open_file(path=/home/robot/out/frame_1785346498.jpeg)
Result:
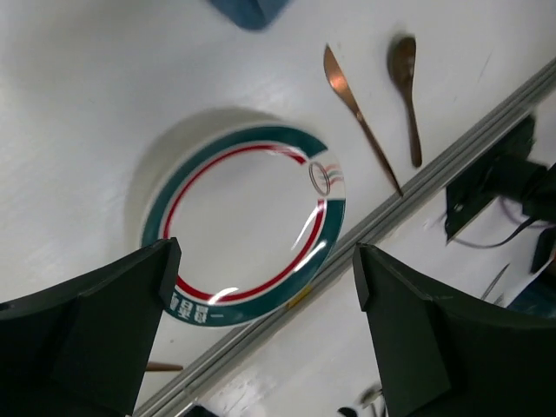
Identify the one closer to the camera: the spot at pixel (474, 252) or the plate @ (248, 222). The plate @ (248, 222)
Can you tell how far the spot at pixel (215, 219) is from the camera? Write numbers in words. Twenty-nine centimetres
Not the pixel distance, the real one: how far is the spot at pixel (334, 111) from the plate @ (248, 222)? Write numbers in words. Thirteen centimetres
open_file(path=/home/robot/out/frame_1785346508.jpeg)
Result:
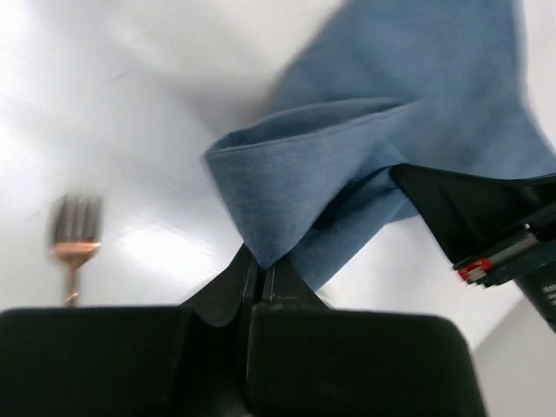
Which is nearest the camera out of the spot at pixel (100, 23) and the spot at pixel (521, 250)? The spot at pixel (100, 23)
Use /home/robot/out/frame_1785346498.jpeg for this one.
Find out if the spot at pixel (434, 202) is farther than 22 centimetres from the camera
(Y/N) Y
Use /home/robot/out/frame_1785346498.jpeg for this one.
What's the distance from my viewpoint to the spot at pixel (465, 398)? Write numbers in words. Seven centimetres
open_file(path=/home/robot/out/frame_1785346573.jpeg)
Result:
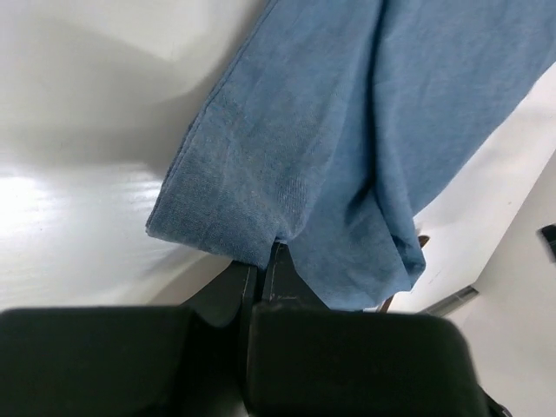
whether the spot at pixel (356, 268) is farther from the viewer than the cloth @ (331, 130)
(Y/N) Y
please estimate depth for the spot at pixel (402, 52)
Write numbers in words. Twenty centimetres
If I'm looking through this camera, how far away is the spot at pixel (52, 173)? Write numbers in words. Thirteen centimetres
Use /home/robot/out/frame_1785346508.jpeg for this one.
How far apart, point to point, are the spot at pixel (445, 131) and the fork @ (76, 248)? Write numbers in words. Thirty-two centimetres
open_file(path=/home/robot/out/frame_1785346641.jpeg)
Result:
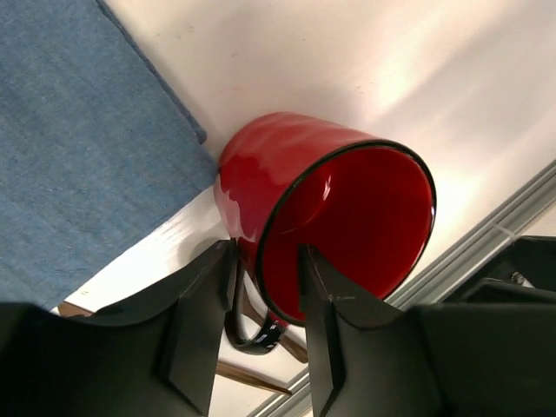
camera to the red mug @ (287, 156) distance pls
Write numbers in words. Thirteen centimetres
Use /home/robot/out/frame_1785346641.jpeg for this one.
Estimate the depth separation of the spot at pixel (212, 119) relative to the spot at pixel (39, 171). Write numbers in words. Three centimetres
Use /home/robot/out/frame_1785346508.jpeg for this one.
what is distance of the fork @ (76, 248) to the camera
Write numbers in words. Twenty-two centimetres
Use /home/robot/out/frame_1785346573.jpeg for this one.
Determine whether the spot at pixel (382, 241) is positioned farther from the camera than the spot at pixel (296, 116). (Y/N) Y
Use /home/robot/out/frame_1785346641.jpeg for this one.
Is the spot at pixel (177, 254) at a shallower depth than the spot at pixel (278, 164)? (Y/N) N
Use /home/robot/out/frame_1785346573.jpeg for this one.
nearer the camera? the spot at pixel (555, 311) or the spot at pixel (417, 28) The spot at pixel (417, 28)
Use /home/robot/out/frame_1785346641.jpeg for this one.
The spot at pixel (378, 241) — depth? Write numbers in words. Eighteen centimetres
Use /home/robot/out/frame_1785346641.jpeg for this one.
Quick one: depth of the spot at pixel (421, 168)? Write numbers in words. Fourteen centimetres
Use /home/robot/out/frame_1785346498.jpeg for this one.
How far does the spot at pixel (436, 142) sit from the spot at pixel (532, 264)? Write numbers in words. Sixty-six centimetres
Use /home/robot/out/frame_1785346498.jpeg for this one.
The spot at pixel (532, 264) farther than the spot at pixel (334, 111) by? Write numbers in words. Fifty-four centimetres
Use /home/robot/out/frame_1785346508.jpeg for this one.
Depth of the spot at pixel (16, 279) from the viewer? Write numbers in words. Twenty-one centimetres
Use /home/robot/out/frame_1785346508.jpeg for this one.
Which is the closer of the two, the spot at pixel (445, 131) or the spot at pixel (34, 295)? The spot at pixel (34, 295)
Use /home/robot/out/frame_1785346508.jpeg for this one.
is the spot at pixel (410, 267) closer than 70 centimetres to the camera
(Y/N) Y
